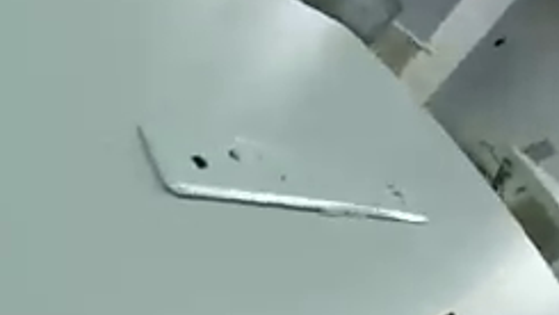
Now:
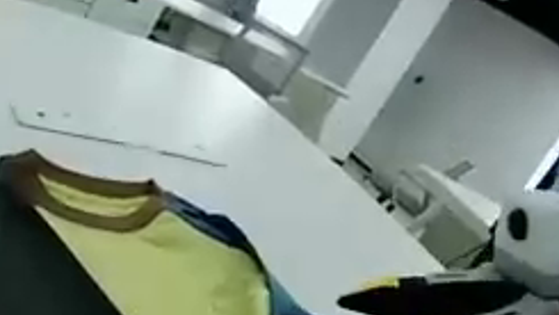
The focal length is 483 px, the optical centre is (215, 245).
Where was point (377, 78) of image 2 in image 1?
[459, 36]
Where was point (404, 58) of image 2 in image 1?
[487, 19]
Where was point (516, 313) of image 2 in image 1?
moved
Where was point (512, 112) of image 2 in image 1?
out of view
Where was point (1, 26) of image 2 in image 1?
out of view
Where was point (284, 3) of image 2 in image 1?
out of view
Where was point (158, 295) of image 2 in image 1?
out of view
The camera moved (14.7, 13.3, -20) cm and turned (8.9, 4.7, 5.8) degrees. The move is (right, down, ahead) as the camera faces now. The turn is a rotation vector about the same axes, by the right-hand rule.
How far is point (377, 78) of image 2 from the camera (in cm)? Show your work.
Same point in image 1: (459, 36)
Lens distortion: too large to triangulate
Estimated depth ≈ 425.6 cm
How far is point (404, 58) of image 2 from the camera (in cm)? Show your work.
Same point in image 1: (487, 19)
Lens distortion: too large to triangulate
Estimated depth ≈ 424.9 cm
